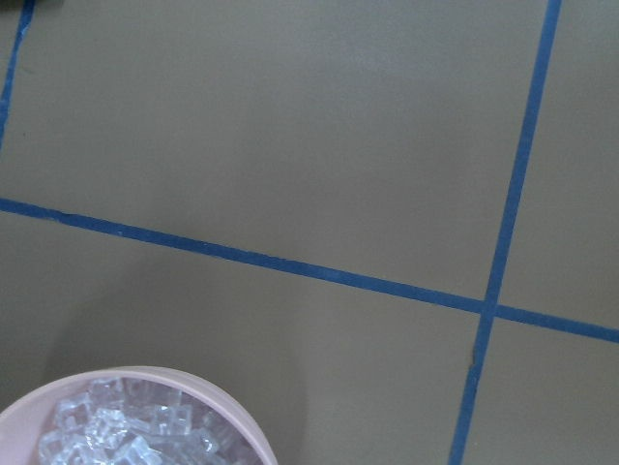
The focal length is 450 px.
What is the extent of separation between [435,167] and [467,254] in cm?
7.1

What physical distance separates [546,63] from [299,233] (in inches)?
9.04

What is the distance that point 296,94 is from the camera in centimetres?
34.6

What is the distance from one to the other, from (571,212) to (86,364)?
39.0cm

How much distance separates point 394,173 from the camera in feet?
1.124

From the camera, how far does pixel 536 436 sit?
1.104ft

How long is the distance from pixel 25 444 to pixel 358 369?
0.231 meters

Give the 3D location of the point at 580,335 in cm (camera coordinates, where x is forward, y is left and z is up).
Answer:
(33.7, -20.4, -7.9)

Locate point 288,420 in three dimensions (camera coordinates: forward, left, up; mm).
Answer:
(342, 17, -145)

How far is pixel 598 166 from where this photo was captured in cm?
33.8

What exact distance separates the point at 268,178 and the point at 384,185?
0.293ft

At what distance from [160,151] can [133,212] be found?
5.2cm

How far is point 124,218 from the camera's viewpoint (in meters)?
0.349

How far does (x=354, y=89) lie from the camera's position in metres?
0.345

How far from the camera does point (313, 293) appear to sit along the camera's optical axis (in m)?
0.343

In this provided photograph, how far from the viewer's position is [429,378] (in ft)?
1.114

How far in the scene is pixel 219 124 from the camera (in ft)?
1.140

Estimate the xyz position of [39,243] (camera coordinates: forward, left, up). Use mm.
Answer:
(351, 213, -10)
